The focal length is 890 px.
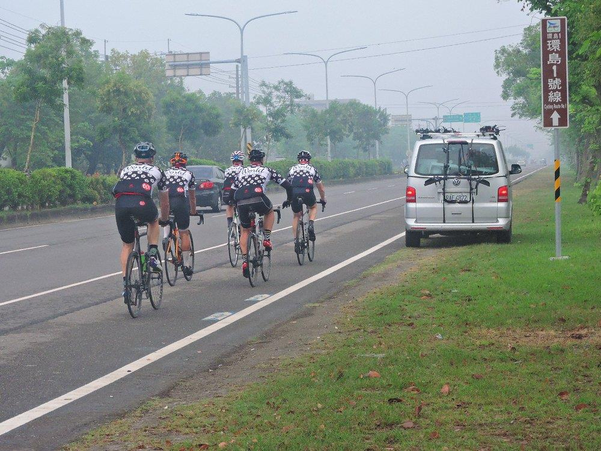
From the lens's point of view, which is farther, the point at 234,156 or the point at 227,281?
the point at 234,156

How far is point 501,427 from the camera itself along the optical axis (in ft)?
16.3

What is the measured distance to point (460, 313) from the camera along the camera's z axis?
8.67 metres

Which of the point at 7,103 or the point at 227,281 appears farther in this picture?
the point at 7,103

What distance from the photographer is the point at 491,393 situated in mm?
5641

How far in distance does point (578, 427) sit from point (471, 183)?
1057 centimetres

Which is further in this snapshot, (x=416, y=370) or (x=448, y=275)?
(x=448, y=275)

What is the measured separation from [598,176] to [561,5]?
8.18m

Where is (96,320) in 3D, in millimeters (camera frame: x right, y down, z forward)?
(-2190, 1016, 9523)

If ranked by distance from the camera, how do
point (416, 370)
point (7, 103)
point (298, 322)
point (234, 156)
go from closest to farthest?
point (416, 370), point (298, 322), point (234, 156), point (7, 103)

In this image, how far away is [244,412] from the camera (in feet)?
18.2

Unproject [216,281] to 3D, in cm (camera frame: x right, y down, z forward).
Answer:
(-120, 79, 1255)

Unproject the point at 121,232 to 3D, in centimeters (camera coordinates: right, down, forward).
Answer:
(-194, 7, 958)

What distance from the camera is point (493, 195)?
602 inches

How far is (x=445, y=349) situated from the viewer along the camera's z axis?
23.0ft

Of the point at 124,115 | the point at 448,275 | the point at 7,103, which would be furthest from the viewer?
the point at 7,103

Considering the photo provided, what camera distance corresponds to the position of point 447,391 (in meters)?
5.76

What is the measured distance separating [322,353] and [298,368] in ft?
1.86

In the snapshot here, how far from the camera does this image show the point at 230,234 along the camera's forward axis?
1449cm

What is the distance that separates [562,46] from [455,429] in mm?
8612

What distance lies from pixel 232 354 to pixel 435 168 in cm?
863

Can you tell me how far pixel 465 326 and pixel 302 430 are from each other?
3.36 m

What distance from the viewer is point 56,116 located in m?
57.8
